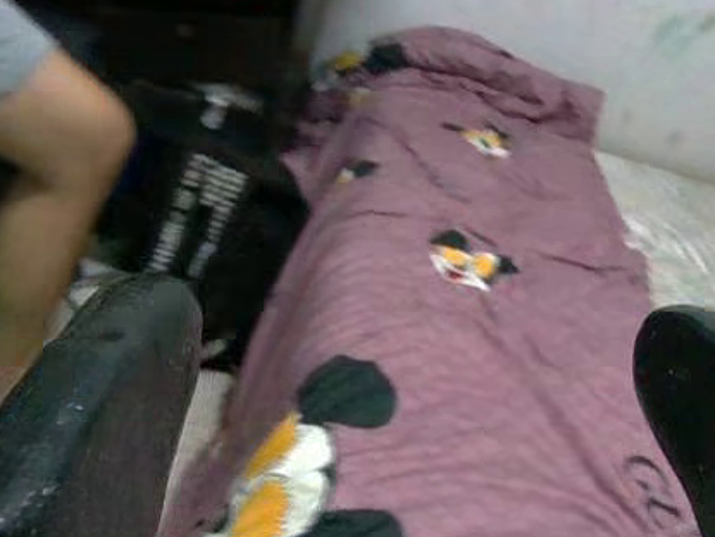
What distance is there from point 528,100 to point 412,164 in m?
0.42

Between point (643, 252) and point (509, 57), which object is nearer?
point (643, 252)

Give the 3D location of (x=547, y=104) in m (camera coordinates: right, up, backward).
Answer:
(0.355, 0.308, -1.307)

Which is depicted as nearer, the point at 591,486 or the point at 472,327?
the point at 591,486

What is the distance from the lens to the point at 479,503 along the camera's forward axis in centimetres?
51.5

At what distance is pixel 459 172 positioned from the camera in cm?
103.7

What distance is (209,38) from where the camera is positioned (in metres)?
1.02

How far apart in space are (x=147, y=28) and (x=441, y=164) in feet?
1.53

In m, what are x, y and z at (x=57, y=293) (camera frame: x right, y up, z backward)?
(-0.373, -0.032, -0.878)

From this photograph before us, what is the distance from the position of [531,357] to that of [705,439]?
64.0 cm

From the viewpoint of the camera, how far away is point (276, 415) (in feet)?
2.04

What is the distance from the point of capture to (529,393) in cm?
65.0

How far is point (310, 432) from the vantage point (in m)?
0.56

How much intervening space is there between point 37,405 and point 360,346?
0.59 m

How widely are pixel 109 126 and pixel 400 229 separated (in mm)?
357

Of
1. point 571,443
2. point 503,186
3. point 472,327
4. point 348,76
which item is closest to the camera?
point 571,443

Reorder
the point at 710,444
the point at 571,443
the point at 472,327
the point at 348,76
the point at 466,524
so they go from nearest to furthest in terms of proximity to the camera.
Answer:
the point at 710,444 → the point at 466,524 → the point at 571,443 → the point at 472,327 → the point at 348,76

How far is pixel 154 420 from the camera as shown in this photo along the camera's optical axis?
82 mm

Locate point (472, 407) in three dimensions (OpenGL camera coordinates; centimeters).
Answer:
(10.2, -12.4, -61.7)

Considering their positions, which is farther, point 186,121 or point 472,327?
point 186,121

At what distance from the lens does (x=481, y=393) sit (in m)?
0.63

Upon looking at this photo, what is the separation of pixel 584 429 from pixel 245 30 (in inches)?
28.46

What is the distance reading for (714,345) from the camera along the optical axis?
0.08 meters
